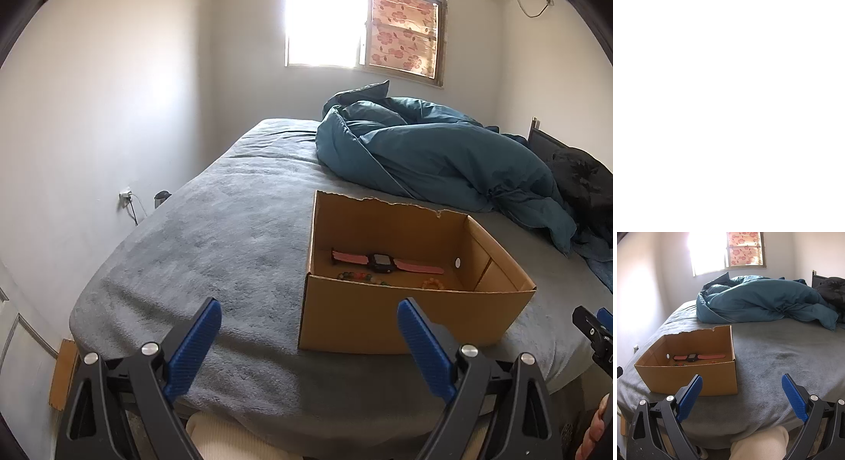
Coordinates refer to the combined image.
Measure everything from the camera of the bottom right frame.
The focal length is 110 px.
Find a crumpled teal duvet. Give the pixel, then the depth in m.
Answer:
(761, 302), 0.627 m

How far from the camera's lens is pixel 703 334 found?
0.404 m

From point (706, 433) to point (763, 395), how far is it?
169 mm

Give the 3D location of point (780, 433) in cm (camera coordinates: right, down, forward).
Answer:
(10.4, 19.7, 16.0)

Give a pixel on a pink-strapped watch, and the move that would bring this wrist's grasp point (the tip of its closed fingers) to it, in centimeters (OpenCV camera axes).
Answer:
(697, 357), offset (-14.4, 0.5, 27.9)

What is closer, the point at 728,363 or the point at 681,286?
the point at 728,363

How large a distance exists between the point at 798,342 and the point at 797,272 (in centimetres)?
200.9

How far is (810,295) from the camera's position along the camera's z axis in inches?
22.04

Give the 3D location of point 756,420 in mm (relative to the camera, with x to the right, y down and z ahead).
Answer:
(49, 159, 186)

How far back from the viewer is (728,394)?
10.02 inches

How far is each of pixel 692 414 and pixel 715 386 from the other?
0.099 m

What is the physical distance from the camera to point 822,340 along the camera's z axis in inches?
16.33

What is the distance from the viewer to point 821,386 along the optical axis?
0.219 metres

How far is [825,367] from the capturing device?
0.275 metres

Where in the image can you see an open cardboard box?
[691, 377]

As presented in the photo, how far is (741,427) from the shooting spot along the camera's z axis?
0.602 feet

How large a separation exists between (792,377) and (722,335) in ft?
0.936

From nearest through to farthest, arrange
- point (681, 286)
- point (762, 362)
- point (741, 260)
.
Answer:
point (762, 362), point (741, 260), point (681, 286)

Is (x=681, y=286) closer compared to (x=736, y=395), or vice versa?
(x=736, y=395)

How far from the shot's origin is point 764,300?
0.613m
